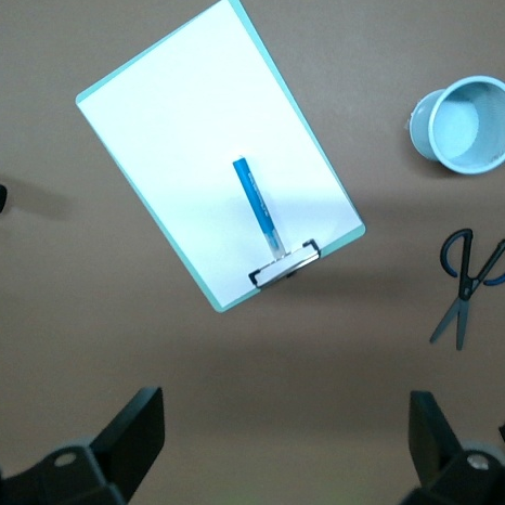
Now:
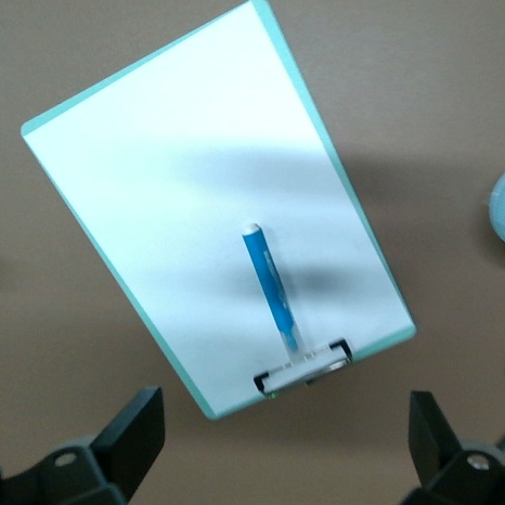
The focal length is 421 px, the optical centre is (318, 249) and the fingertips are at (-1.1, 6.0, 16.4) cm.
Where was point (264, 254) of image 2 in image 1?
[248, 176]
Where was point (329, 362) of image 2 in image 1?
[304, 257]
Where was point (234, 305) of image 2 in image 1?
[230, 218]
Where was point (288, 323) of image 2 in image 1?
[270, 227]
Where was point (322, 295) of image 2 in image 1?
[294, 206]
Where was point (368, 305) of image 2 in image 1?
[329, 211]
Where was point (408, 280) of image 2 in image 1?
[356, 190]
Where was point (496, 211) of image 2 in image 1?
[412, 132]
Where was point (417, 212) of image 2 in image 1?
[357, 139]
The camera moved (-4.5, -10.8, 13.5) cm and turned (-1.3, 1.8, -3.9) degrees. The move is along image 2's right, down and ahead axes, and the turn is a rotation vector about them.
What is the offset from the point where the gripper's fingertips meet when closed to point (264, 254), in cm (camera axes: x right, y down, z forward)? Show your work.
In image 1: (248, 176)
Lens distortion: small
With the camera's turn undone = (248, 176) rotated by (1.3, -1.8, 3.9) degrees = (240, 161)
Disparity in y = 161 - 254 = -93 px
Pixels from centre = 161 - 249 = -88 px
Depth = (focal length * move down - pixels from centre * move ahead) / disparity = (421 * (-10.8) - (-88) * 13.5) / (-93) = (-4546.8 - (-1188)) / (-93) = -3358.8 / (-93) = 36.1 cm
Right of the camera = (x - centre x) * depth / focal length = (264 - 318) * 36.1 / 421 = -4.6 cm
Down from the camera = (y - centre y) * depth / focal length = (254 - 249) * 36.1 / 421 = 0.4 cm
From the fingertips = (right, down, depth) - fingertips = (-4.6, 0.4, 36.1) - (-1.1, 6.0, 16.4) = (-3.5, -5.6, 19.7) cm
Would closing now pinch that exact spot? no
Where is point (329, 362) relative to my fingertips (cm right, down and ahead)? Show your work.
In image 1: (304, 257)
Lens distortion: small
With the camera's turn undone = (304, 257) rotated by (1.3, -1.8, 3.9) degrees = (291, 246)
Disparity in y = 246 - 362 = -116 px
Pixels from centre = 246 - 249 = -3 px
Depth = (focal length * move down - pixels from centre * move ahead) / disparity = (421 * (-10.8) - (-3) * 13.5) / (-116) = (-4546.8 - (-40.5)) / (-116) = -4506.3 / (-116) = 38.8 cm
Right of the camera = (x - centre x) * depth / focal length = (329 - 318) * 38.8 / 421 = 1.0 cm
Down from the camera = (y - centre y) * depth / focal length = (362 - 249) * 38.8 / 421 = 10.4 cm
From the fingertips = (right, down, depth) - fingertips = (1.0, 10.4, 38.8) - (-1.1, 6.0, 16.4) = (2.1, 4.4, 22.4) cm
Would closing now pinch that exact spot? no
